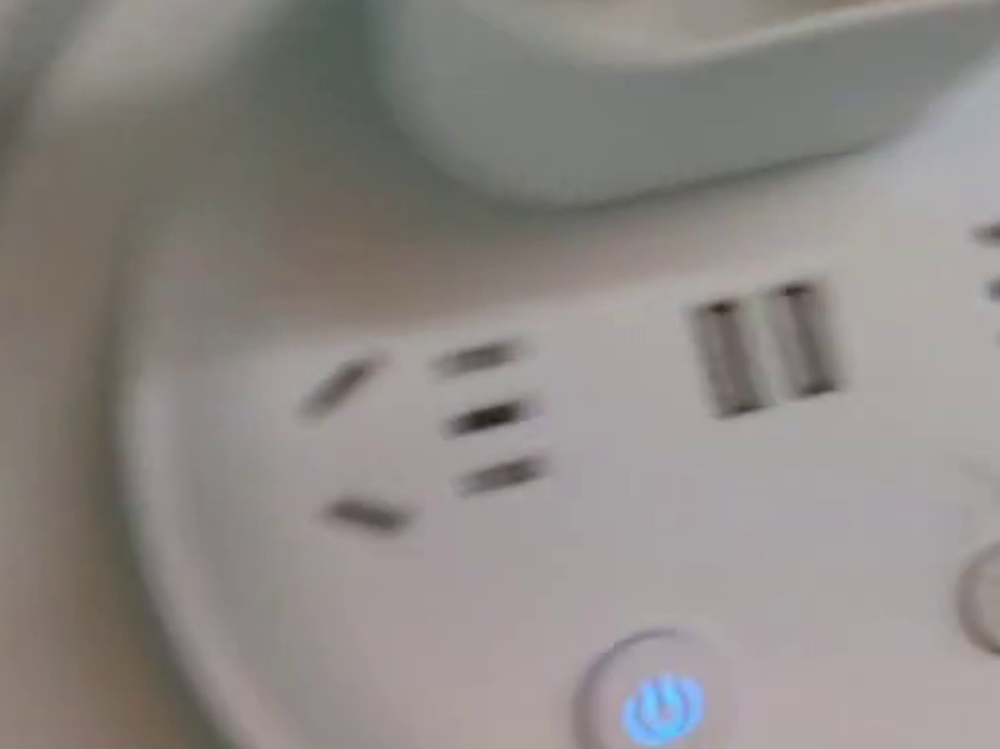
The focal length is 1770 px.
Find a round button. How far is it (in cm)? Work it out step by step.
Pixel: (655, 691)
Edges: (577, 709), (730, 709)
Size in pixels = 730 − 577 = 153 px
Real size ≈ 1.6 cm
Distance from the camera = focal length × real size ÷ size in pixels = 1770 × 1.6 ÷ 153 = 18.5 cm
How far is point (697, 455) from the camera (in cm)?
19.2
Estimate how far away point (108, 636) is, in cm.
20.6
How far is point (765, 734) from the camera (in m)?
0.191
